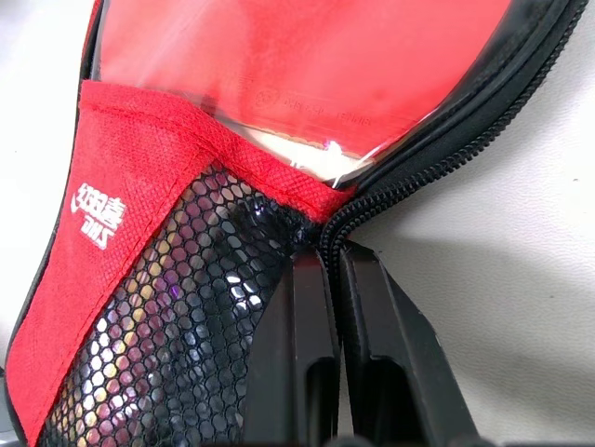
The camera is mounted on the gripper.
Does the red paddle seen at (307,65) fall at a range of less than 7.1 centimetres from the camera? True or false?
false

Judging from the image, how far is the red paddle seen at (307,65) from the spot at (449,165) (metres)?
0.048 metres

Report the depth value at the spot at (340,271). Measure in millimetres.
86 millimetres

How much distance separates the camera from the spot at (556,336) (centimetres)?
8.6 centimetres

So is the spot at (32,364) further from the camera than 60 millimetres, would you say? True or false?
true

